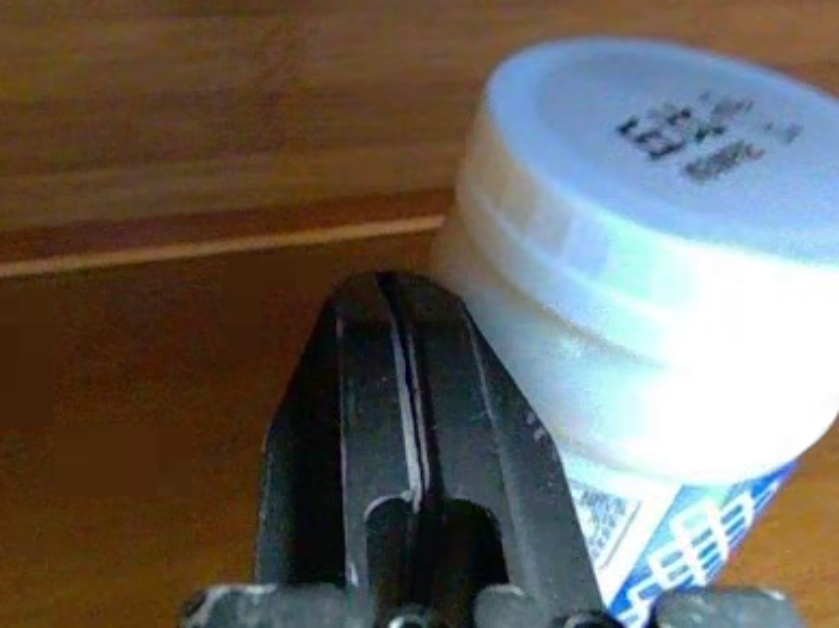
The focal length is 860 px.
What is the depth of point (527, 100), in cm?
9.4
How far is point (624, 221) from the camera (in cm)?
7.8
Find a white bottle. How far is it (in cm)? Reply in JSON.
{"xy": [682, 242], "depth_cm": 7.7}
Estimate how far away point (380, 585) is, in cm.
6.7
